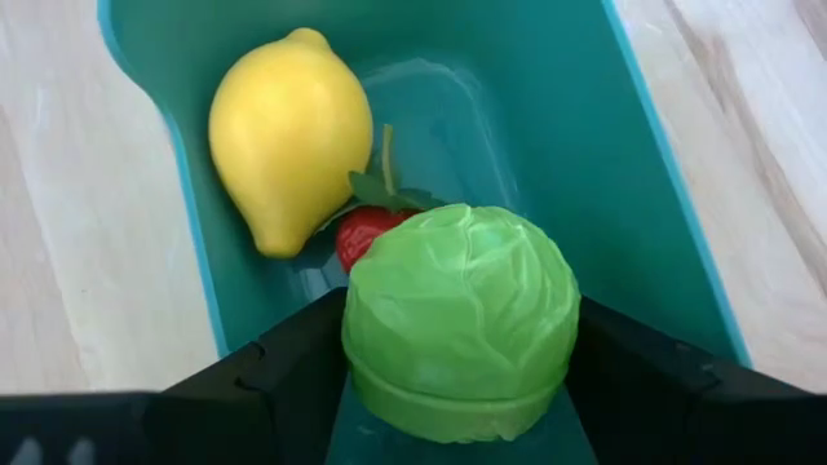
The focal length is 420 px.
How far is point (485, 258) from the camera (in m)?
0.074
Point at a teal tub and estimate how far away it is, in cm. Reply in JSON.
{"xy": [504, 83], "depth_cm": 13.0}
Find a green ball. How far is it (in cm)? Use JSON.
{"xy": [460, 324], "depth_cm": 7.1}
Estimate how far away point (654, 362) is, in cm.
6.7
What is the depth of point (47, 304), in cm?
12.9
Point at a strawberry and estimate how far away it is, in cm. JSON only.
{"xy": [366, 224], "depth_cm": 10.9}
